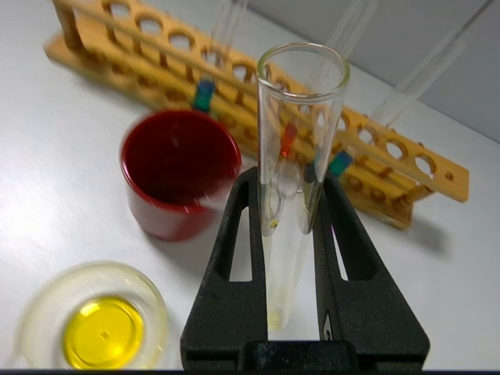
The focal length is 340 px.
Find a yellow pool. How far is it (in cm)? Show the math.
Position in the image: (94, 318)
Edge pixels: (63, 332), (144, 332)
Size in the image = 144 - 63 = 81 px
True size ≈ 5.6 cm
Depth = focal length · true size / size in the image = 340 · 5.6 / 81 = 23.5 cm
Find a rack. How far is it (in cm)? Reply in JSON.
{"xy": [415, 155], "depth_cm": 30.1}
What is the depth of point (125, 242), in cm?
28.2
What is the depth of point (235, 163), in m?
0.244
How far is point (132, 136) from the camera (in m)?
0.228
